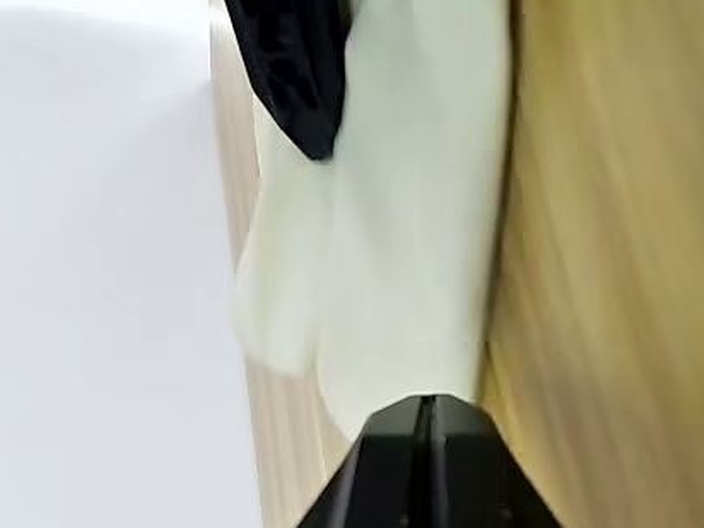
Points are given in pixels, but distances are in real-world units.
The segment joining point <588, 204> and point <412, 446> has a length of 2 inches.
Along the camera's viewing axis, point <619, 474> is 3 inches out.
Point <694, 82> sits 3 inches from the camera.
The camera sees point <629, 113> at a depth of 4 inches.
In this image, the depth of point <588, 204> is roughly 4 inches.
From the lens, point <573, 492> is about 4 inches away.
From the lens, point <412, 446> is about 3 inches away.
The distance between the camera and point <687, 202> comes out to 3 inches.
